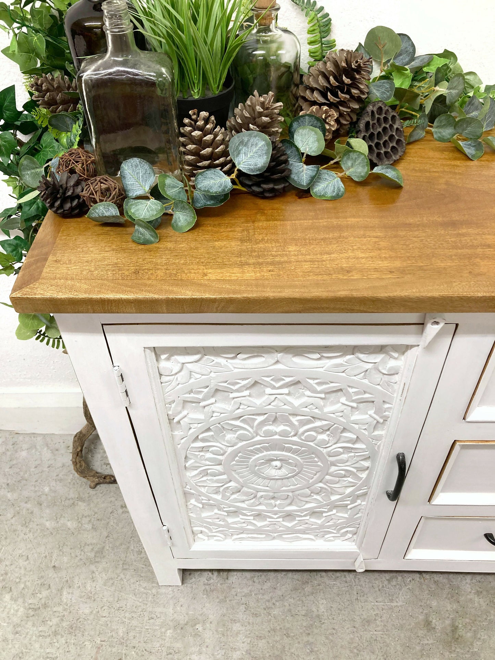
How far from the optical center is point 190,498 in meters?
0.86

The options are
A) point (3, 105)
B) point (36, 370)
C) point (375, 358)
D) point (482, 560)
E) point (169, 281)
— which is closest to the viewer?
point (169, 281)

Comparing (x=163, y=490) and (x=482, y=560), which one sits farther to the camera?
(x=482, y=560)

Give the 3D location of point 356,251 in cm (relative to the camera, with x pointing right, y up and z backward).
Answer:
(12, 9, -57)

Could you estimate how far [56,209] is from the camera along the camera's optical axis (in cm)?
61

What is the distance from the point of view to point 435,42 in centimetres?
79

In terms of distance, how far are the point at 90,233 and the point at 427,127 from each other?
503 millimetres

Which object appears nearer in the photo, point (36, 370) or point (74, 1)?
point (74, 1)

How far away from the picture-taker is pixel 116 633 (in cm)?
102

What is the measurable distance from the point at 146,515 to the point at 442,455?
50 cm

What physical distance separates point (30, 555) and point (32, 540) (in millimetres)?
36

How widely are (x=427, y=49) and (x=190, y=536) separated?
0.93 metres

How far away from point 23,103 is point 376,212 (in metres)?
0.62

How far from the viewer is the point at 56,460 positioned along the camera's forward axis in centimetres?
134

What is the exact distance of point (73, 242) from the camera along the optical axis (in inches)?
23.3

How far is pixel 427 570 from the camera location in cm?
101

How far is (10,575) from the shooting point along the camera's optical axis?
1.11m

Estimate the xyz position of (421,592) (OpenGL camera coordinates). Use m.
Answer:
(0.37, -0.55, -1.06)

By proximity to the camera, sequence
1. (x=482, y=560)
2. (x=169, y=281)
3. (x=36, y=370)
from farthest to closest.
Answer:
(x=36, y=370) → (x=482, y=560) → (x=169, y=281)

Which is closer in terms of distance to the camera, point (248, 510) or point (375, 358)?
point (375, 358)

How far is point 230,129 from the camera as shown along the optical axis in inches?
24.4

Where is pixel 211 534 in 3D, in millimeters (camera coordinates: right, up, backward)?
(-67, -385, -945)

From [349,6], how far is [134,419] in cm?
69
